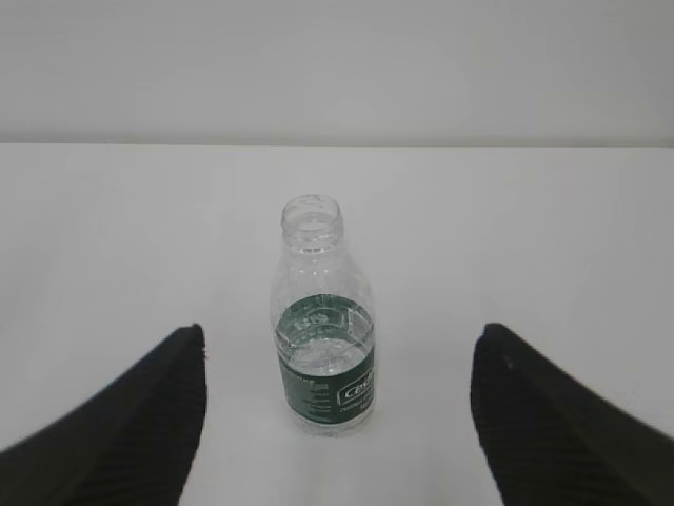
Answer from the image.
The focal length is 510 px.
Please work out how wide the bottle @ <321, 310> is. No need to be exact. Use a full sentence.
The width across the bottle @ <321, 310> works out to 6 cm.
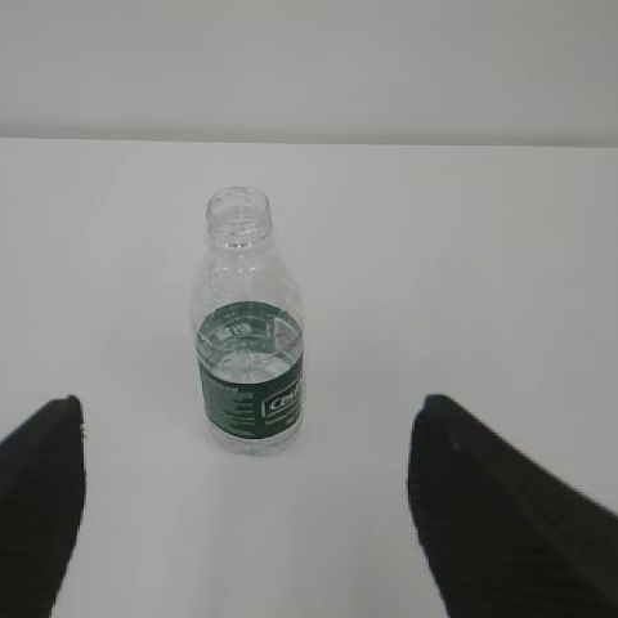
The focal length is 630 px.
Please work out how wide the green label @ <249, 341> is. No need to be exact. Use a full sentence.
The width across the green label @ <249, 341> works out to 5 cm.
